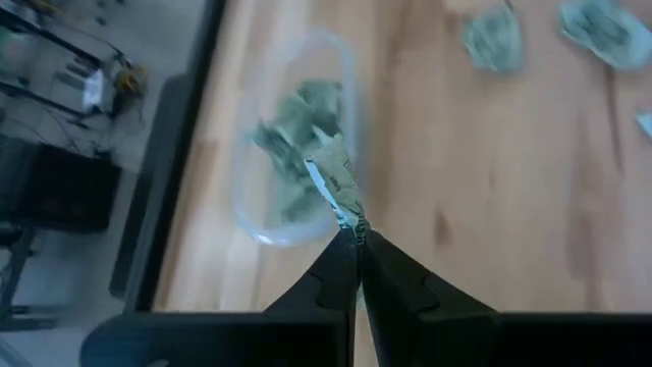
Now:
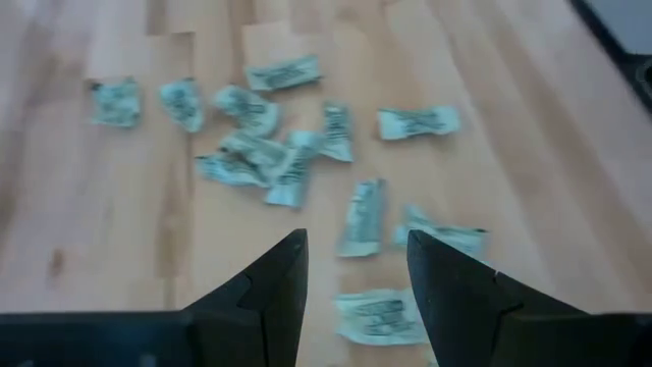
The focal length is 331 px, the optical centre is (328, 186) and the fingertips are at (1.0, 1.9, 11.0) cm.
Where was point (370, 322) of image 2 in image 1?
out of view
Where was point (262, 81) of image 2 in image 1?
out of view
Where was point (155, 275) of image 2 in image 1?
[571, 274]
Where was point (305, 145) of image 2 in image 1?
out of view
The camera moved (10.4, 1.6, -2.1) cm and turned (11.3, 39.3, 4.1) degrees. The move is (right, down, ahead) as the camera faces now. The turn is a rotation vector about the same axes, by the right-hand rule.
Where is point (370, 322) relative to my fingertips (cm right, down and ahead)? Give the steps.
Match in image 1: out of view, so can't triangulate
Depth by eye: about 18.5 cm
Right of the camera = (x - centre x) * depth / focal length = (370 - 328) * 18.5 / 331 = 2.3 cm
Down from the camera = (y - centre y) * depth / focal length = (322 - 186) * 18.5 / 331 = 7.6 cm
Offset = (right, down, depth) - fingertips = (2.3, 7.6, 18.5) - (1.0, 1.9, 11.0) = (1.3, 5.7, 7.5) cm
Is that point where the fingertips would close? no
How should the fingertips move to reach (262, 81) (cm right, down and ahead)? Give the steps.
Match in image 1: out of view, so can't triangulate
Depth by eye: about 26.0 cm
Right of the camera = (x - centre x) * depth / focal length = (262 - 328) * 26.0 / 331 = -5.2 cm
Down from the camera = (y - centre y) * depth / focal length = (81 - 186) * 26.0 / 331 = -8.2 cm
Offset = (right, down, depth) - fingertips = (-5.2, -8.2, 26.0) - (1.0, 1.9, 11.0) = (-6.2, -10.1, 15.0) cm
Is that point where the fingertips would close? no
